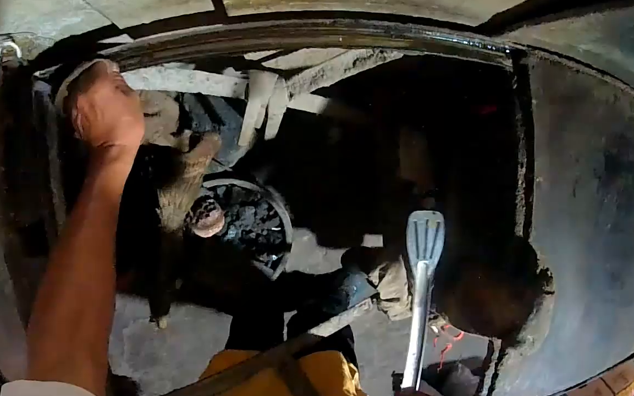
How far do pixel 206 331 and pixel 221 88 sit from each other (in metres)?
0.89

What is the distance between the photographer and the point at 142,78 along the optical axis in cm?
43.6

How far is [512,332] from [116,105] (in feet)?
2.07

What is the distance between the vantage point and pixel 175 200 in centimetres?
78.7

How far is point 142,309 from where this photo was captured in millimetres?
1068

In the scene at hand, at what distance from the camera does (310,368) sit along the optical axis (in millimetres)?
616

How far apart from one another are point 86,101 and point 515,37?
0.56 m

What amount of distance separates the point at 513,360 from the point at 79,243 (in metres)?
0.63

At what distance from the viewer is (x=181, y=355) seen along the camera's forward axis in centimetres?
110.2

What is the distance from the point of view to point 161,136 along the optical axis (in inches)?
24.01

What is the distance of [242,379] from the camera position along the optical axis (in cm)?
57.9

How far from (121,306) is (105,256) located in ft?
3.28

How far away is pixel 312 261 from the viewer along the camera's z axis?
115.5 cm

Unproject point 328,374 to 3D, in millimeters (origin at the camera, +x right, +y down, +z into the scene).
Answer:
(33, 348, 613)

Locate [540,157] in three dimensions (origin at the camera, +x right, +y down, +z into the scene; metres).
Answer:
(0.330, -0.071, 0.415)

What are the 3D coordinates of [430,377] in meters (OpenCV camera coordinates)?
(0.518, 0.732, 1.240)

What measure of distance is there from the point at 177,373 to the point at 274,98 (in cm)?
113.0

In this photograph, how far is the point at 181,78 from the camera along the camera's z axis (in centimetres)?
46.5
